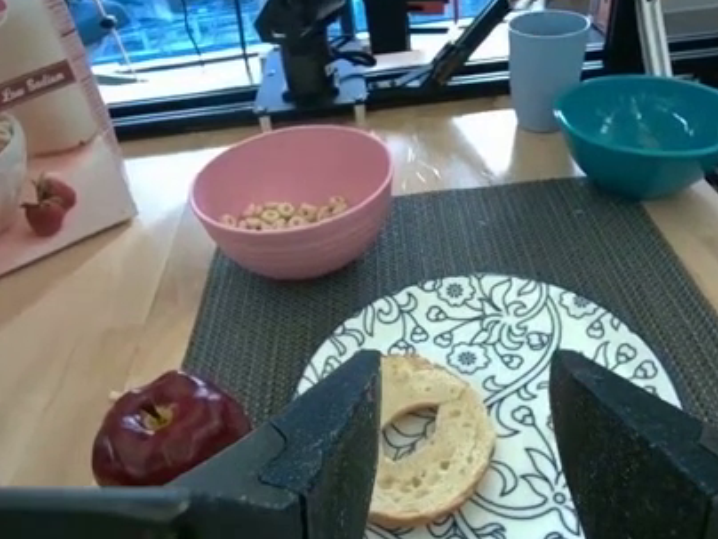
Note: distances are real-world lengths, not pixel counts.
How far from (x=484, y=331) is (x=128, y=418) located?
0.21 meters

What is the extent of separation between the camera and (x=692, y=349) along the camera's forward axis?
342 mm

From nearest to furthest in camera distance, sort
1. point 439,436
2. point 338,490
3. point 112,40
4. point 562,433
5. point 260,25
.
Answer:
point 338,490 < point 562,433 < point 439,436 < point 260,25 < point 112,40

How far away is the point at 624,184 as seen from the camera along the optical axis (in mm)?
449

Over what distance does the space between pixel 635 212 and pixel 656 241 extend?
4.0 cm

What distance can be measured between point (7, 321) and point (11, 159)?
0.13 meters

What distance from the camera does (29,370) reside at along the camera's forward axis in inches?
16.31

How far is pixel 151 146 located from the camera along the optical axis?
2.187ft

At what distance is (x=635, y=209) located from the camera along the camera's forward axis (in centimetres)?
46.1

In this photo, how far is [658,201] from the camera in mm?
464

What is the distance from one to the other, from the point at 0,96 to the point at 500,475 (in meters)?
0.45

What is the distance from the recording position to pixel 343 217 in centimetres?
37.8

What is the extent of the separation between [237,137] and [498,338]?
41.7 cm

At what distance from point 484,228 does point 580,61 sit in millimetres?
197

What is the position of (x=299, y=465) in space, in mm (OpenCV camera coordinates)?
(-6, 22, 64)

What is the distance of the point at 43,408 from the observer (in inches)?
15.20

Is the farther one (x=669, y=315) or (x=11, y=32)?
(x=11, y=32)

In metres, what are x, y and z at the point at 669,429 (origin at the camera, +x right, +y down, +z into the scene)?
(0.039, 0.020, 0.069)

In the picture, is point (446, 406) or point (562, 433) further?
point (446, 406)

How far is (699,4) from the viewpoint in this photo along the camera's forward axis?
2949 millimetres

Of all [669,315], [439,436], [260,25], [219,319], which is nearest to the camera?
[439,436]

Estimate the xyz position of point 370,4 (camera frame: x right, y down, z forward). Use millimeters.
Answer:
(24, -497, 1080)

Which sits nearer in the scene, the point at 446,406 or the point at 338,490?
the point at 338,490
